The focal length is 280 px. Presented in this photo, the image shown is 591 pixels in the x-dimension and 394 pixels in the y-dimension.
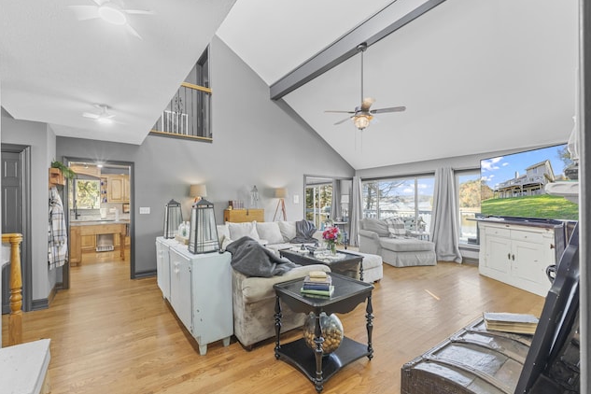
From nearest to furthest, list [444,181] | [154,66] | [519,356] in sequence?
[519,356]
[154,66]
[444,181]

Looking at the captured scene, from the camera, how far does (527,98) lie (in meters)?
4.07

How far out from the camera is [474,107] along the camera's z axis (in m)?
4.60

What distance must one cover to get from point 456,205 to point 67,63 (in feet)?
21.8

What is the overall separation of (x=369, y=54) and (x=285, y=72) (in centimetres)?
207

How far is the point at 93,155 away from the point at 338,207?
6493 mm

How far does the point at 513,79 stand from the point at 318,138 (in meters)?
4.32

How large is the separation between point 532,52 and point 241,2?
4.52 m

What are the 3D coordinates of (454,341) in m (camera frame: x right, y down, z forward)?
(0.77, 0.70, 1.34)

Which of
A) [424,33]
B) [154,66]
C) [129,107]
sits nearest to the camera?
[154,66]

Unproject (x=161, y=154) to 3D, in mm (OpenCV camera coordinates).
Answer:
(-2478, -790, 5127)

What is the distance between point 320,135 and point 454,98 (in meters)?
3.44

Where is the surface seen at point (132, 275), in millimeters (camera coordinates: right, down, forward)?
(-2779, 1340, 4701)

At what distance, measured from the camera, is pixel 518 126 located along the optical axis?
15.0 ft

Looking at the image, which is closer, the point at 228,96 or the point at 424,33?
the point at 424,33

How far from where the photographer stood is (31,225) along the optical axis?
3.42m

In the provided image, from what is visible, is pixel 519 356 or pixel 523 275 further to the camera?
pixel 523 275

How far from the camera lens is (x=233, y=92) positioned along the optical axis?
6.16m

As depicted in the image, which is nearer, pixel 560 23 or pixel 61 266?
pixel 560 23

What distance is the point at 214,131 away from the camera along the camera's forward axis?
19.1 feet

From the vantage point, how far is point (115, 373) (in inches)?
84.7

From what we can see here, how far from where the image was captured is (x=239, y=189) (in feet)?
20.0

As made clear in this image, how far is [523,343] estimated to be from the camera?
4.12 ft
